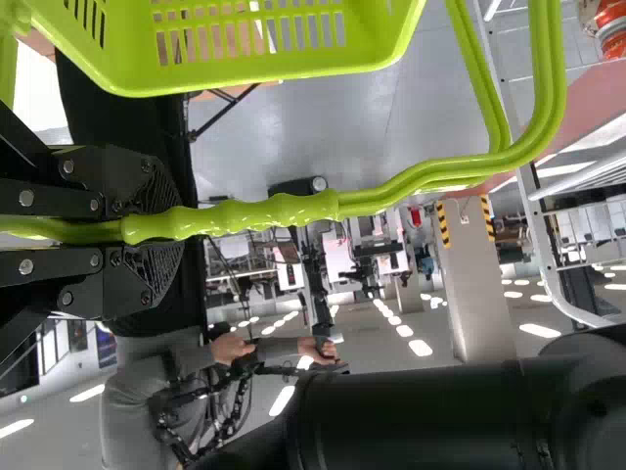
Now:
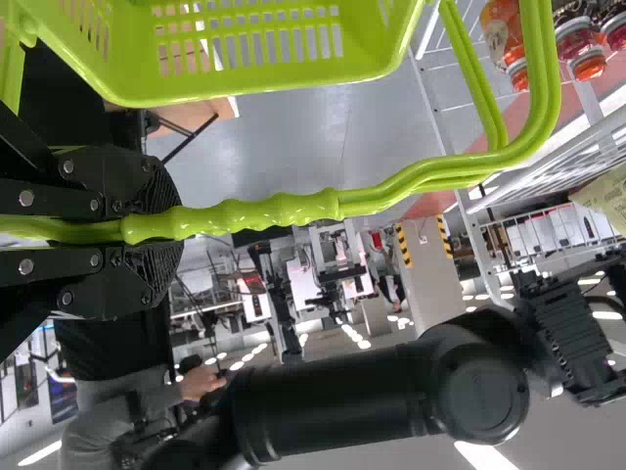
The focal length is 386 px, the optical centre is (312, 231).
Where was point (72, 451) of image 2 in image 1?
[112, 404]
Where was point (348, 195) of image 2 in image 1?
moved
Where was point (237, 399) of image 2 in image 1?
moved
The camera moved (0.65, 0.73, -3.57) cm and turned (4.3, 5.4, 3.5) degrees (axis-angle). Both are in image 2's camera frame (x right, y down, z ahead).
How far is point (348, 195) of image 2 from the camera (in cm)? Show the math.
In image 1: it moved, so can't triangulate
Depth by eye ≈ 18.6 cm
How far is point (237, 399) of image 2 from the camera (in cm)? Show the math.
In image 1: it moved, so can't triangulate
Depth by eye ≈ 32.8 cm
